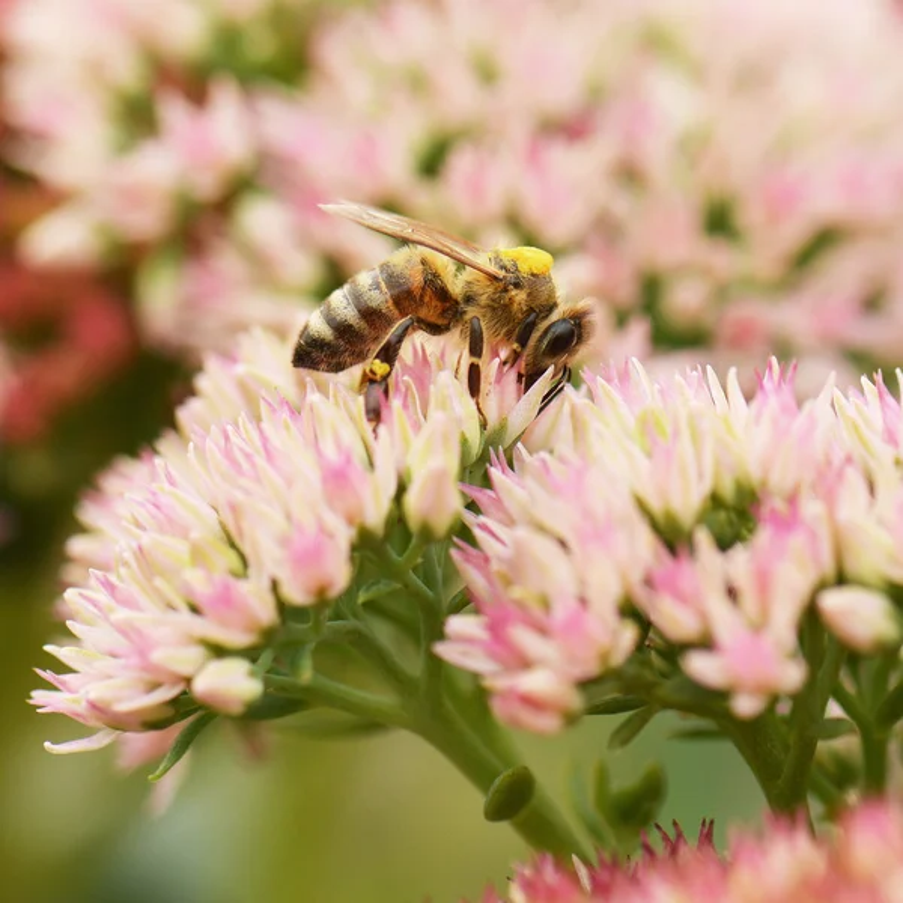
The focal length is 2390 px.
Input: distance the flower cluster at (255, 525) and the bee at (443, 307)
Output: around 2.3 cm
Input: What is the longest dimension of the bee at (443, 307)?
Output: around 1.3 cm
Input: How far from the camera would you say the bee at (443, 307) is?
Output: around 11.7 cm
